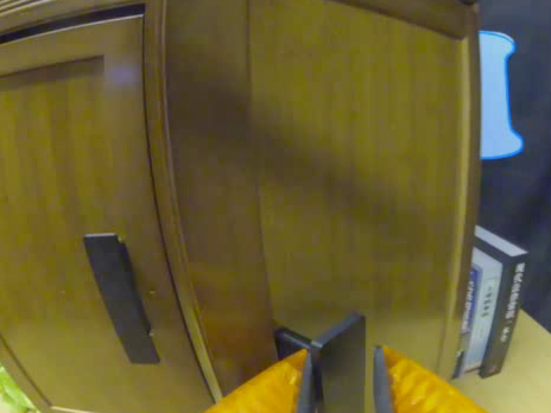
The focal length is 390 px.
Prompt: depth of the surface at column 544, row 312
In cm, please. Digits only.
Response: 70.0

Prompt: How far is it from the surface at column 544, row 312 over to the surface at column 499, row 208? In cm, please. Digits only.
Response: 34.4

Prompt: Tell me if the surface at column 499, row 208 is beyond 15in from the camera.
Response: yep

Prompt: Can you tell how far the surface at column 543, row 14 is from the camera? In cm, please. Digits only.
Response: 53.8

